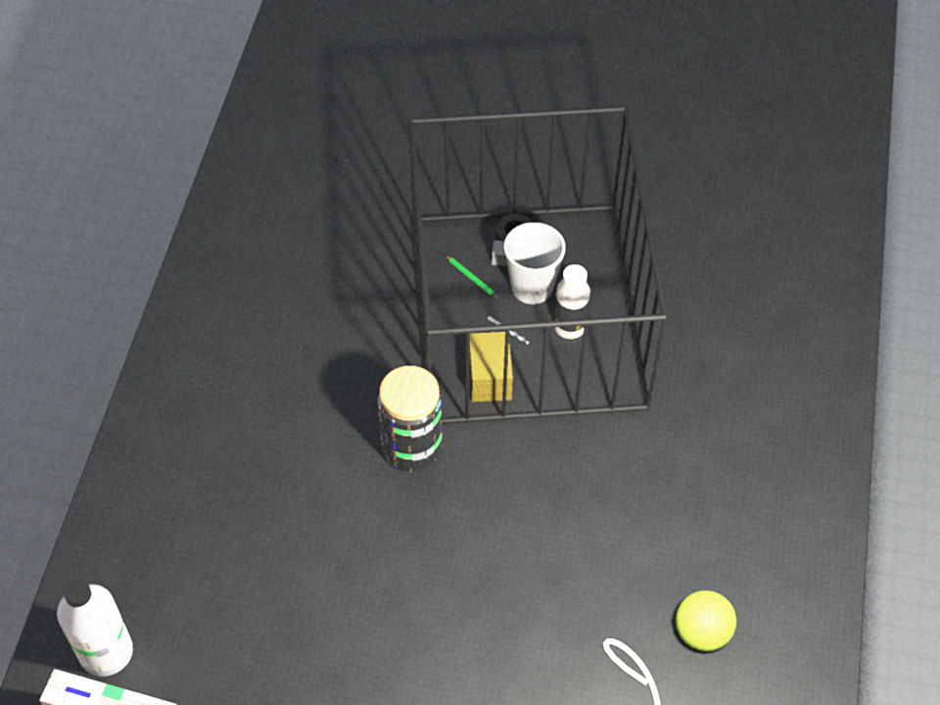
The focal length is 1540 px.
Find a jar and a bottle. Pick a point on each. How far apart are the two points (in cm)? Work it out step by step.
Jar: at (410, 418), depth ≈ 190.0 cm
Bottle: at (572, 301), depth ≈ 205.7 cm
Offset across the image ≈ 25.8 cm
Depth offset = 205.7 - 190.0 = 15.7 cm
Distance = √(offset across the image² + depth offset²) = √(25.8² + 15.7²) = 30.2 cm
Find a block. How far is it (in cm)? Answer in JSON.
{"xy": [489, 366], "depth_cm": 203.7}
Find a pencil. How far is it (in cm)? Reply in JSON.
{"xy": [473, 278], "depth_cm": 217.6}
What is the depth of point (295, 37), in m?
2.44
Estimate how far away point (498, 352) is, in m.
2.05
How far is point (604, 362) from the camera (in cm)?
210.6
